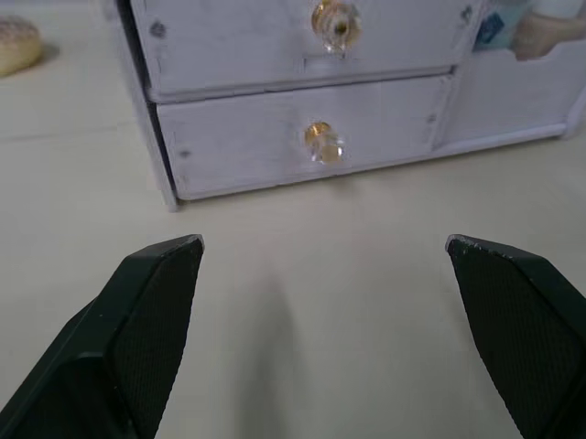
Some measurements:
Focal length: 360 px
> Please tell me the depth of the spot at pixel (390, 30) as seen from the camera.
165 millimeters
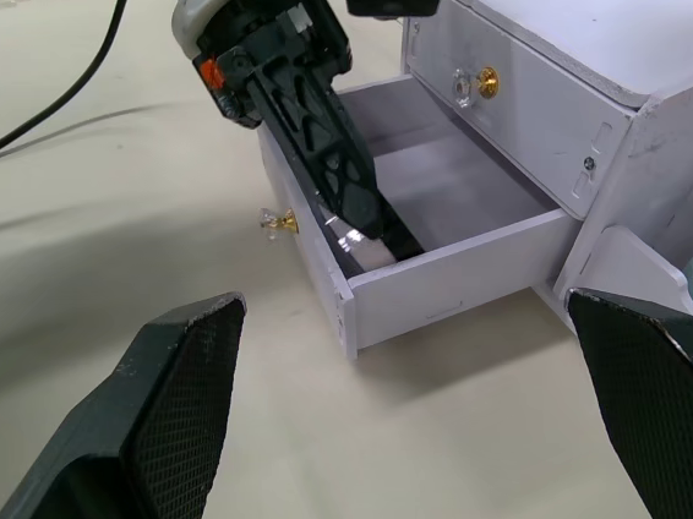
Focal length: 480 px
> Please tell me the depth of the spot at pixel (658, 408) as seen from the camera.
71 millimeters
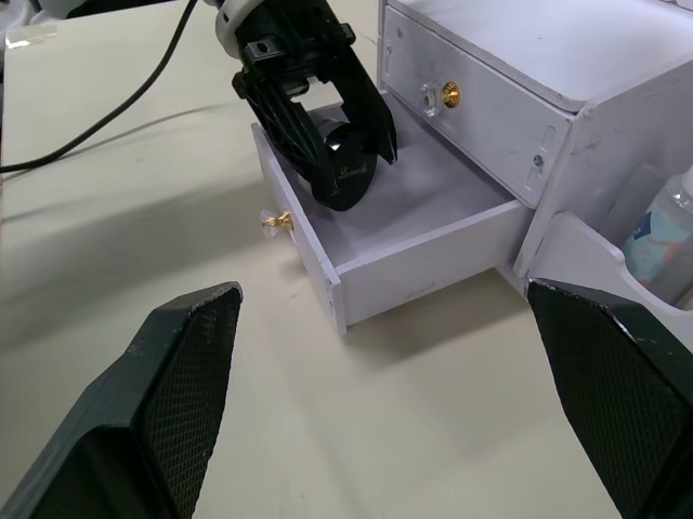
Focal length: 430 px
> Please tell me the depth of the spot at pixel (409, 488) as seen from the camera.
194 millimeters
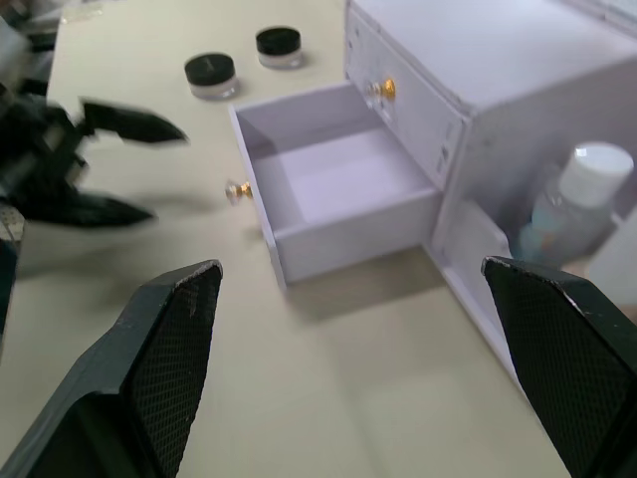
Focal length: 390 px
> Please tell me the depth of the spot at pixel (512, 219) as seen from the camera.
253 millimeters
